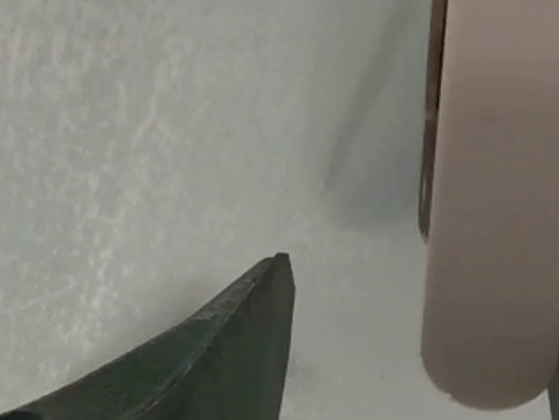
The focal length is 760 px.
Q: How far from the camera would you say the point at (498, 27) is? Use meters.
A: 0.099 meters
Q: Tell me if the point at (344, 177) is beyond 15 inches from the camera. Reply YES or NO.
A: NO
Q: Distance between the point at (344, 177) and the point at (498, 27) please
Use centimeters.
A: 6.0 centimeters
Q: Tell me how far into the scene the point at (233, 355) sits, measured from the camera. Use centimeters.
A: 11.8 centimeters
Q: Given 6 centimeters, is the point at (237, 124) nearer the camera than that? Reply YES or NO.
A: NO
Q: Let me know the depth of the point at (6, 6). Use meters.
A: 0.147 meters
